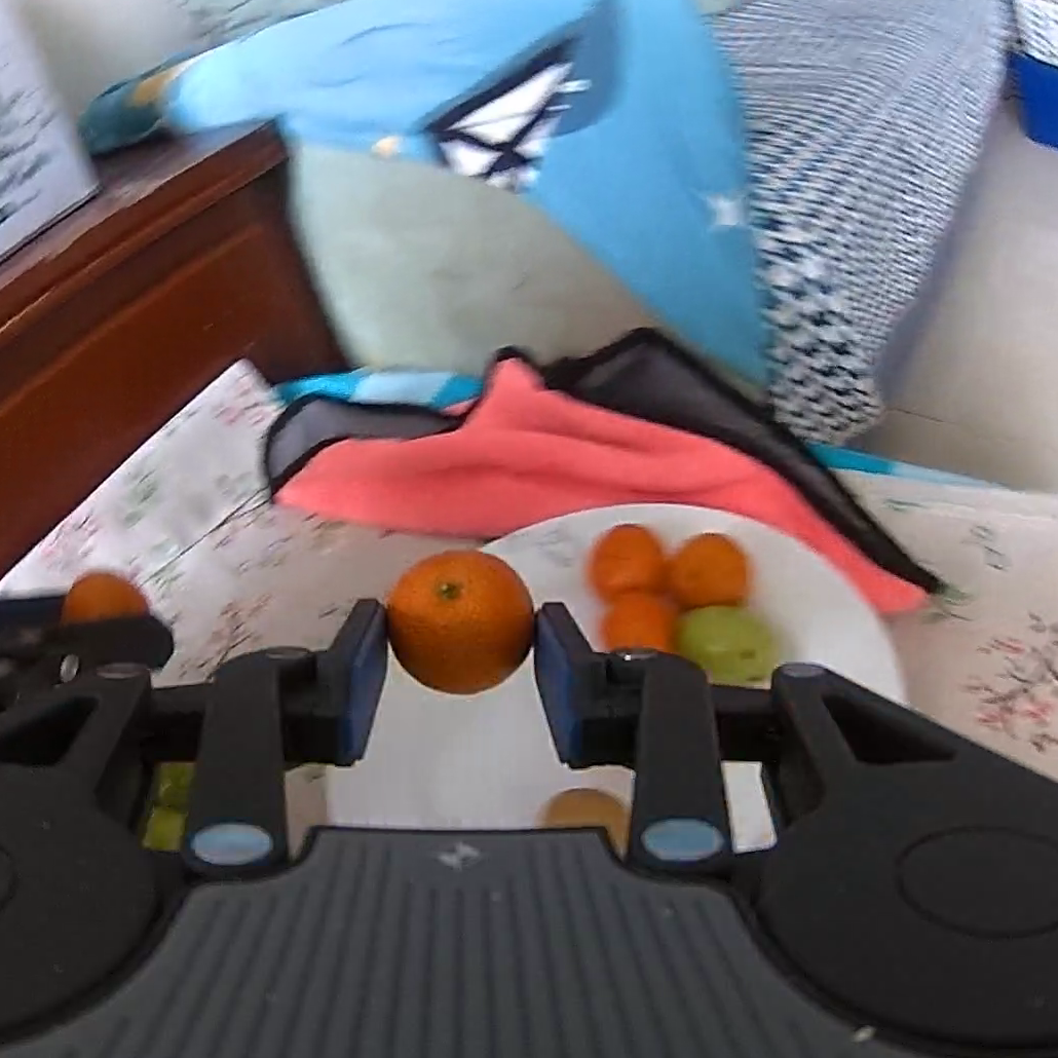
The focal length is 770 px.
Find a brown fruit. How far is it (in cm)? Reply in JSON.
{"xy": [463, 612], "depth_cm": 13.2}
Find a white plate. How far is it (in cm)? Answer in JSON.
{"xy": [446, 761], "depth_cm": 26.2}
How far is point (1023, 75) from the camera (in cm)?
112.0
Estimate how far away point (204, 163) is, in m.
0.435
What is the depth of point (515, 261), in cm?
40.9
